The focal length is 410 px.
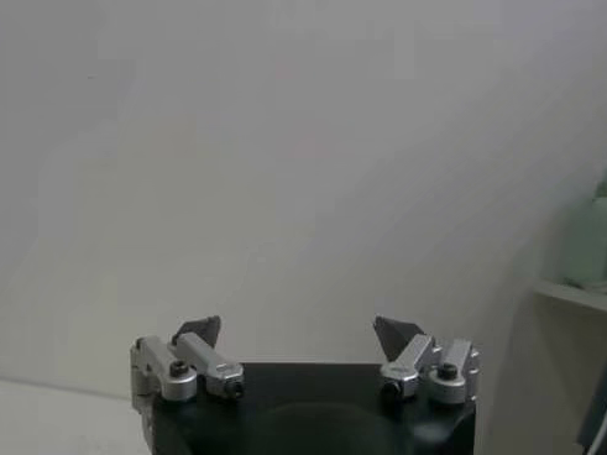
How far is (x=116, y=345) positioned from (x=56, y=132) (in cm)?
32.7

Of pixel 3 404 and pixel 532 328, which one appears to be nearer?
pixel 3 404

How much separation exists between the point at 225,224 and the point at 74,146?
251 mm

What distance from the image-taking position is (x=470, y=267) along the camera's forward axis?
1.978 ft

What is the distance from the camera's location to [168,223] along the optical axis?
0.585 meters

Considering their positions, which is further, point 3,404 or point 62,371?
point 62,371

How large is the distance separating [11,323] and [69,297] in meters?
0.096

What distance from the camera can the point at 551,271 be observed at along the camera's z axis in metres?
0.606

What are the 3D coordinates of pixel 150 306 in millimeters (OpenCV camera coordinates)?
(-228, 116, 586)

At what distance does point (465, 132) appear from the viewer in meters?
0.592

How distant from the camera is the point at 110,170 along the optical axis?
22.79 inches

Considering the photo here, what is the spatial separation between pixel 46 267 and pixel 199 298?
0.233 meters

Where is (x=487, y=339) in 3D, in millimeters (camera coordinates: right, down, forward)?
(270, 165, 609)

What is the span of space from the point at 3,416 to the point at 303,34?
644 mm

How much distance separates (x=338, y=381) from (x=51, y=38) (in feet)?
2.146

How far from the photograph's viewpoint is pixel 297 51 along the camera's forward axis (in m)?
0.579

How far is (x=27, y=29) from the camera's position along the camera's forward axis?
565mm

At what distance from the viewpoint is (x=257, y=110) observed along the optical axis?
58.2 centimetres

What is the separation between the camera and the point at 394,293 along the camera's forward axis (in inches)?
23.65

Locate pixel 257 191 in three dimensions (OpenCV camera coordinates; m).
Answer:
(-0.067, -0.053, 0.587)
